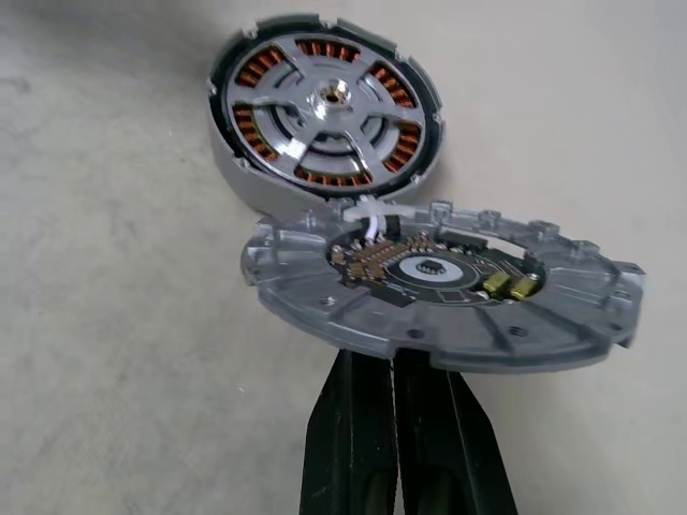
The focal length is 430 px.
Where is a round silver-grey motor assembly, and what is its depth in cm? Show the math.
Pixel: (323, 115)
Edge pixels: (210, 126), (438, 97)
Size in the image = sqrt((438 - 210)^2 + (126 - 97)^2) = 230 px
Physical size ≈ 9.3 cm
Depth = focal length * physical size / size in the image = 430 * 9.3 / 230 = 17.4 cm
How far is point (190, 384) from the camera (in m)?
0.13
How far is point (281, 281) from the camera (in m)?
0.08
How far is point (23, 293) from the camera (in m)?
0.13
